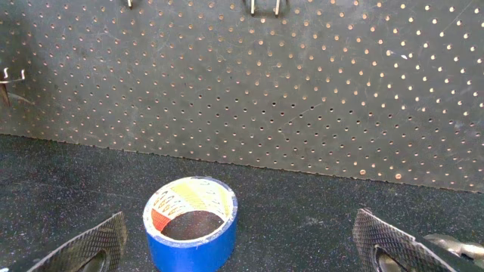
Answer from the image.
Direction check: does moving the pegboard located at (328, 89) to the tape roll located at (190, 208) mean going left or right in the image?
Left.
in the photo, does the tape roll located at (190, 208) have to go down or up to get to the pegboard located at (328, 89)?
Up.
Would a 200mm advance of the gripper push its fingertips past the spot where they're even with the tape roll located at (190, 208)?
Yep.
